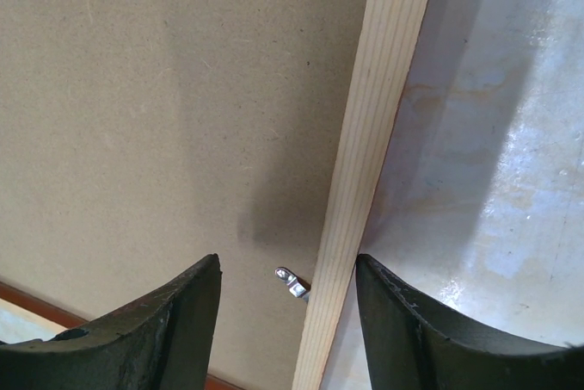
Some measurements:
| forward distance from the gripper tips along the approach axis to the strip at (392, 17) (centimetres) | 1.6 |
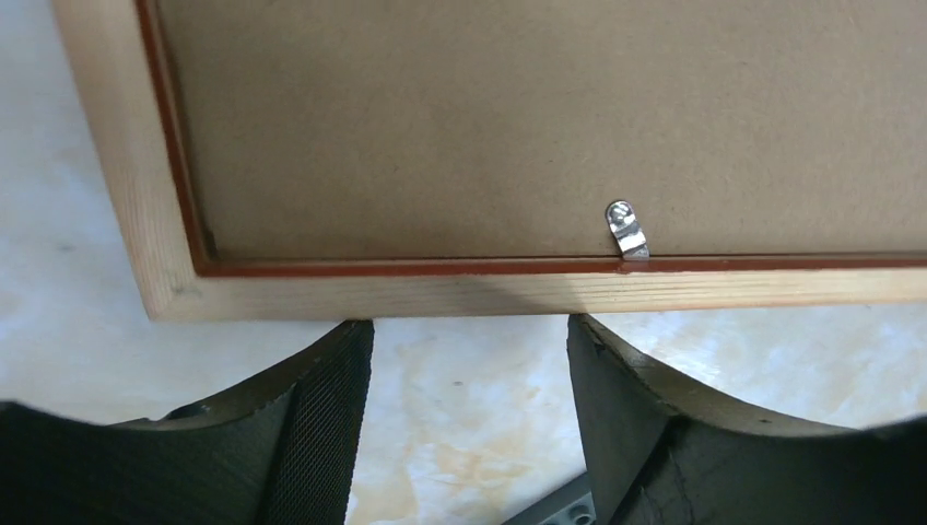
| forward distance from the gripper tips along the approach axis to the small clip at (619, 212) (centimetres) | 2.3 |
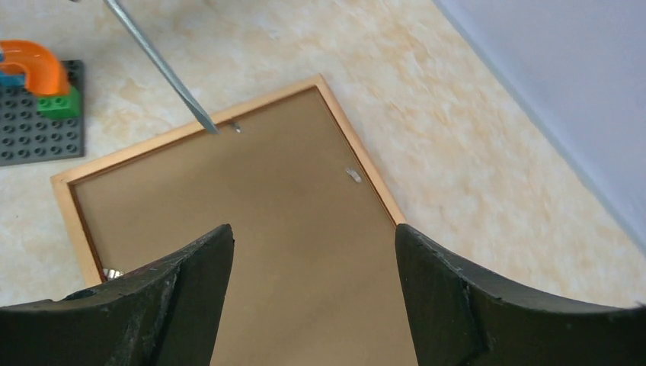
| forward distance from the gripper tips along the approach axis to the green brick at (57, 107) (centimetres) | 22.1 |
